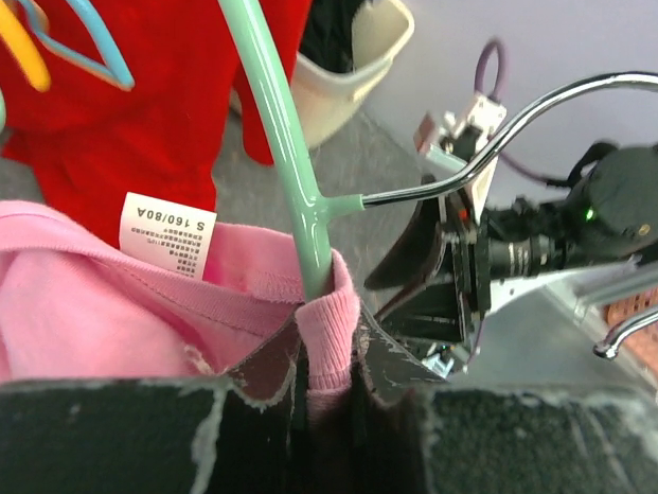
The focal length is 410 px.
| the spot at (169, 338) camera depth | 18.4 centimetres. |
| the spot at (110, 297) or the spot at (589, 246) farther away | The spot at (589, 246). |
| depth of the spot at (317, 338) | 9.1 centimetres. |
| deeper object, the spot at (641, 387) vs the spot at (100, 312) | The spot at (641, 387). |
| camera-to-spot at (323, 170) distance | 74.3 centimetres. |
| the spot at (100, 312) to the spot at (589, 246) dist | 28.3 centimetres. |
